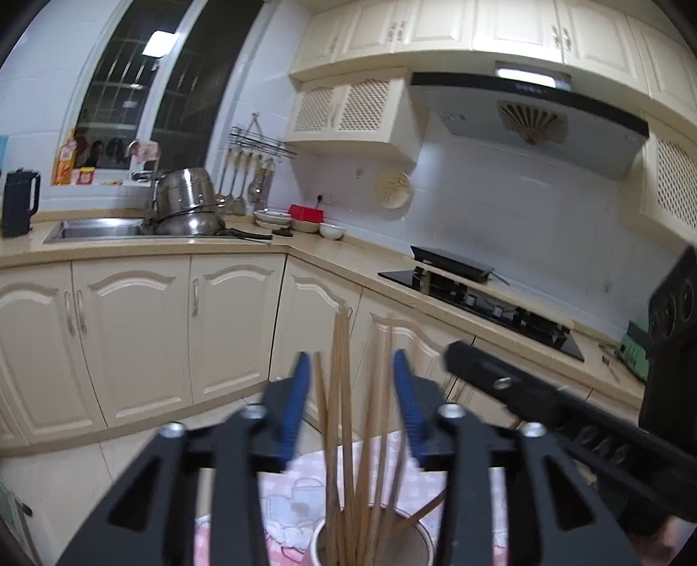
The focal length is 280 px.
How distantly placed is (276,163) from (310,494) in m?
1.69

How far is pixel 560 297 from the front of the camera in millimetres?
981

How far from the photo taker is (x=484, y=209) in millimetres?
1174

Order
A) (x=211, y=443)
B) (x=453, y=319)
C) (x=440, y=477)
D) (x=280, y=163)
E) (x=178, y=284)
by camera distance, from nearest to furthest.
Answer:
(x=211, y=443), (x=440, y=477), (x=453, y=319), (x=178, y=284), (x=280, y=163)

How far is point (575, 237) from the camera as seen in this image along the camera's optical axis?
913 millimetres

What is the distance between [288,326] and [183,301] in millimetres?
484

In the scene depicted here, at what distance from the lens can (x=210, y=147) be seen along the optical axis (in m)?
1.27

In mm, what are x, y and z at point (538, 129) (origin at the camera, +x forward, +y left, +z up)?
(767, -739, 608)

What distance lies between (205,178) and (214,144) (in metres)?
0.41

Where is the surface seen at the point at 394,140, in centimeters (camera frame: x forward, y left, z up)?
(112.9, -20.6, 65.0)

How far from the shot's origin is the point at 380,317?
901mm

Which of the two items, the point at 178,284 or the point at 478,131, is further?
the point at 478,131

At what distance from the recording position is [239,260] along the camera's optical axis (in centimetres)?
98.2

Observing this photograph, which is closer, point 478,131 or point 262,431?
point 262,431

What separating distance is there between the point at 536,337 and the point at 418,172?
1.02 meters

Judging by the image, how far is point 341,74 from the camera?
4.015 ft

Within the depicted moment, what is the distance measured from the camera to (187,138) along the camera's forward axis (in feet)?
3.80

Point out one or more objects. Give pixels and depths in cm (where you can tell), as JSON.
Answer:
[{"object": "stove", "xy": [483, 299], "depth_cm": 85.3}, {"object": "cream cabinets", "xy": [136, 331], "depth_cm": 71.1}, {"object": "sink", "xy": [96, 229]}]
